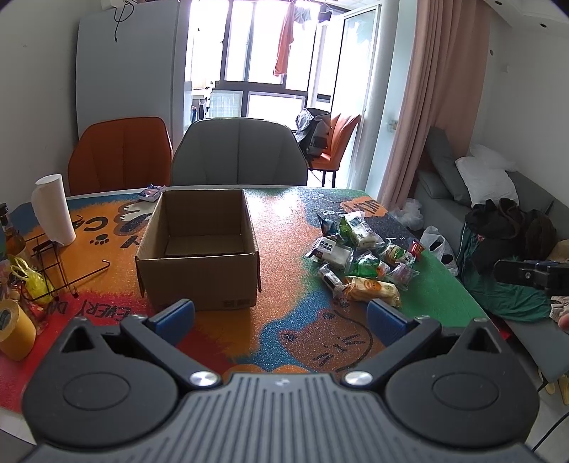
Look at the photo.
distance camera the spot at 468,61
Roughly is fine. 152 centimetres
Range to the spot at 175,98? Roughly is fine. 93 centimetres
Which lies at the greater depth: the spot at 332,188 or the spot at 134,264? the spot at 332,188
